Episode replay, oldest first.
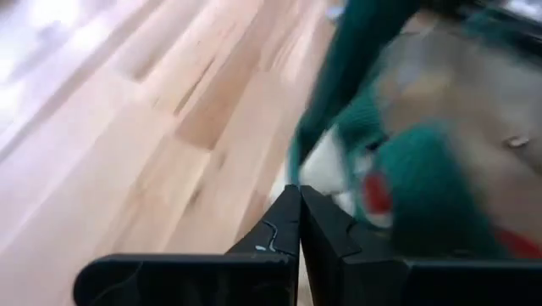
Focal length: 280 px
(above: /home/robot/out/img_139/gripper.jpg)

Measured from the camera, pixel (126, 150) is 22.3 cm away.
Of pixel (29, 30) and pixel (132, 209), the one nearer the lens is pixel (132, 209).
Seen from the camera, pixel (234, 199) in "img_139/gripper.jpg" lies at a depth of 22.0 cm.
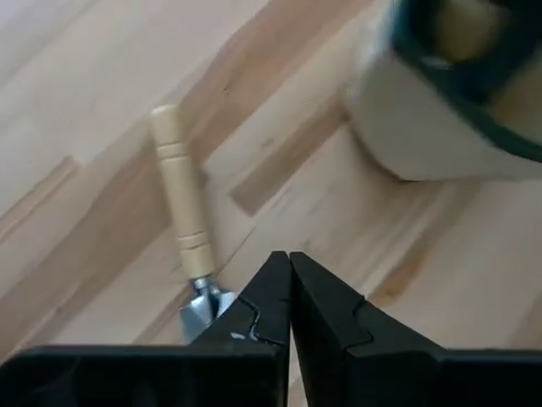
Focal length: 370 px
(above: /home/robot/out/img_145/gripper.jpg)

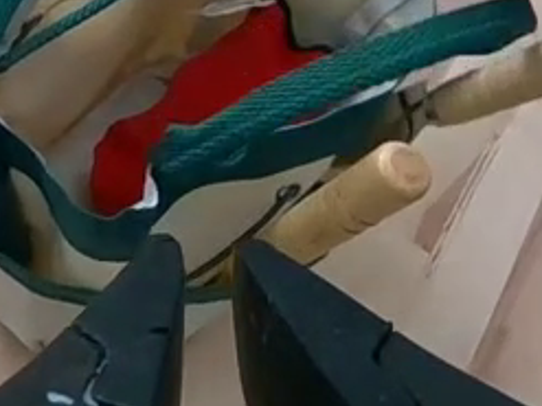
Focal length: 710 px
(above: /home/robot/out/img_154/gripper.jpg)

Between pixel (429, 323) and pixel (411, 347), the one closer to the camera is pixel (411, 347).
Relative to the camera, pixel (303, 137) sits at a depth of 21.6 cm.
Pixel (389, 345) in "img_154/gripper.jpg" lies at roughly 7.4 cm from the camera.
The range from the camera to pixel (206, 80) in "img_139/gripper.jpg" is 27.6 cm.
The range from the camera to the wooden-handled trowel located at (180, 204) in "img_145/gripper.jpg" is 19.4 cm.
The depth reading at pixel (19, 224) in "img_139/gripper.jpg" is 18.1 cm.
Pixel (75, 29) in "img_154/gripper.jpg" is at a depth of 24.5 cm.
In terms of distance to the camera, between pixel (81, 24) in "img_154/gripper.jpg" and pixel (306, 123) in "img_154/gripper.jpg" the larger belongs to pixel (81, 24) in "img_154/gripper.jpg".
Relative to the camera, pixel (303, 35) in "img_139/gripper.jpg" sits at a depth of 34.5 cm.
